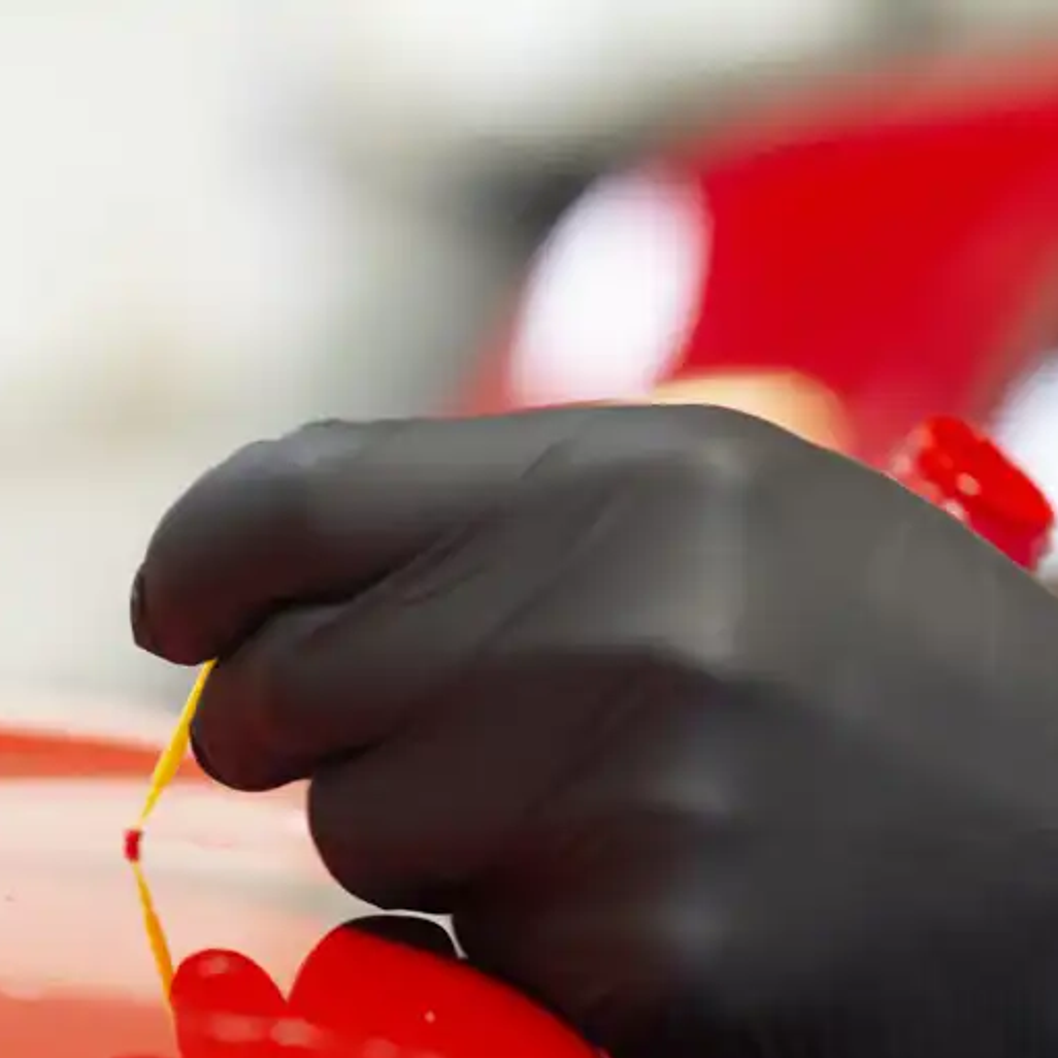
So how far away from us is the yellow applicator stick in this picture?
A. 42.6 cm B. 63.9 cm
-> A
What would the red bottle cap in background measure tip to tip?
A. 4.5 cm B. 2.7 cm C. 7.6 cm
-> B
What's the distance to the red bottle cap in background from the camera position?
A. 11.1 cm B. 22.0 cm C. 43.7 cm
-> C
